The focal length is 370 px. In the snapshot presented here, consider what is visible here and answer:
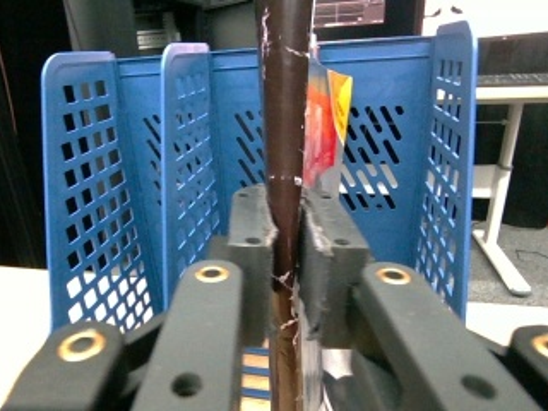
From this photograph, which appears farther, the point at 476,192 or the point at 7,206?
the point at 476,192

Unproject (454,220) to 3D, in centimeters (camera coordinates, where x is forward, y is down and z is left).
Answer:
(21.0, 0.8, -9.9)

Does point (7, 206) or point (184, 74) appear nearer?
point (184, 74)

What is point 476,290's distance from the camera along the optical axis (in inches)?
58.16

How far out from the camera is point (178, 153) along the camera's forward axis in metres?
0.241

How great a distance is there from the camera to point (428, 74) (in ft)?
0.883

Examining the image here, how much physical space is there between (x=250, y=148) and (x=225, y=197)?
0.162ft

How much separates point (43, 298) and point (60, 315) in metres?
0.258

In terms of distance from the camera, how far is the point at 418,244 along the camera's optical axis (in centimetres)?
29.6

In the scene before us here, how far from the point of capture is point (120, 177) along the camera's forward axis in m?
0.325

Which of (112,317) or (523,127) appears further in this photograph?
(523,127)

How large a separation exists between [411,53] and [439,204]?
0.109 metres

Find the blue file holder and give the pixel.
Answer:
[146,172]

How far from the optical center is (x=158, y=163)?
0.324 metres

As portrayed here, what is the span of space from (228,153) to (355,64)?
0.397 ft

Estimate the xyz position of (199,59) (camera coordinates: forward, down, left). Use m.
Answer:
(0.268, -0.107, 0.055)

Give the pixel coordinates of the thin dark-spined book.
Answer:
[283, 110]

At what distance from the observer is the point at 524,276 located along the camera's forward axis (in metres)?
1.554

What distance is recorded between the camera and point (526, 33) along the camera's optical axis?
138.9 centimetres
